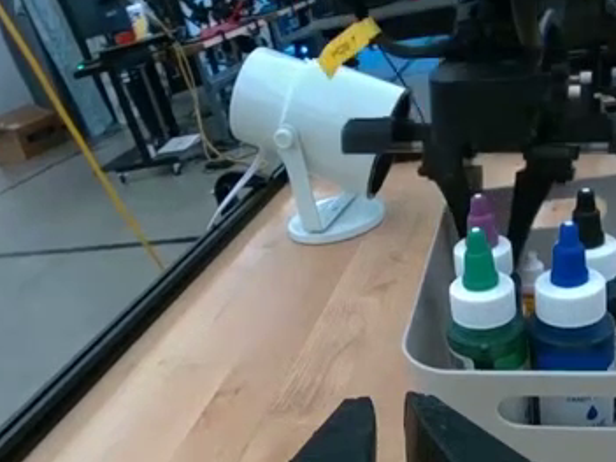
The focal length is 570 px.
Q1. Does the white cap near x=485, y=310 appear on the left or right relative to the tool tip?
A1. right

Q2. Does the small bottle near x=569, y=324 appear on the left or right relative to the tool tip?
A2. right

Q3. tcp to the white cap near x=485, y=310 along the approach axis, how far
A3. 13.0 centimeters

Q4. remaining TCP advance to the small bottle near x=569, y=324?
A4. 12.2 centimeters

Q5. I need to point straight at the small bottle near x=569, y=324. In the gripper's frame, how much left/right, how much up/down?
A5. right by 8.8 centimeters, down by 3.0 centimeters

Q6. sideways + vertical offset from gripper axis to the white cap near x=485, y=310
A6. right by 5.5 centimeters, down by 2.7 centimeters

